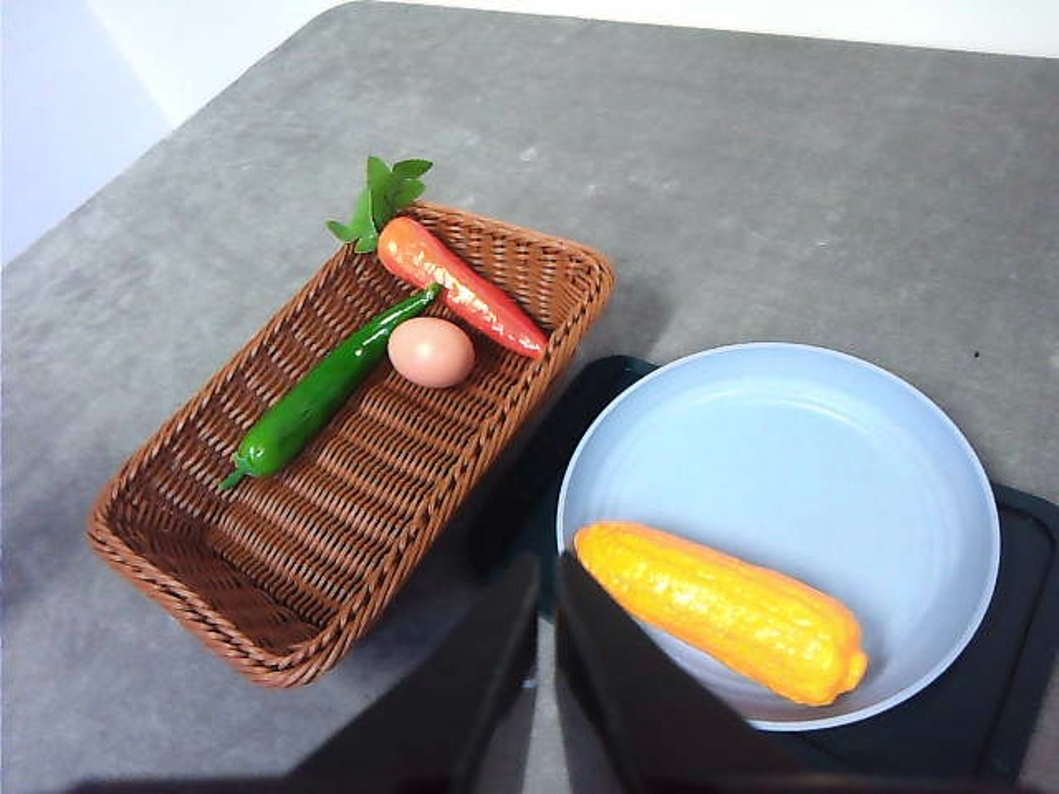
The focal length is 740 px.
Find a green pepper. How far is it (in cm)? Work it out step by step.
Position in the image: (288, 425)
Edge pixels: (225, 489), (427, 286)
Size in the image = √((427 - 225)² + (489 - 286)²) = 286 px
Real size ≈ 17.7 cm
Depth = focal length · real size / size in the image = 740 · 17.7 / 286 = 45.8 cm
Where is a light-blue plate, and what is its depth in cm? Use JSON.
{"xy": [796, 459], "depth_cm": 39.6}
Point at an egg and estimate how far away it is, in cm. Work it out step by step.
Position in the image: (432, 351)
Edge pixels: (388, 353), (474, 353)
Size in the image = 474 - 388 = 86 px
Real size ≈ 5.4 cm
Depth = focal length · real size / size in the image = 740 · 5.4 / 86 = 46.5 cm
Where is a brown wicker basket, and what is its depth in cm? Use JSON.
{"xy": [282, 566], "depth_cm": 43.1}
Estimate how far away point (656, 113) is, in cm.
63.7
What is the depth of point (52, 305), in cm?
67.7
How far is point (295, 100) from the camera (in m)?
0.812
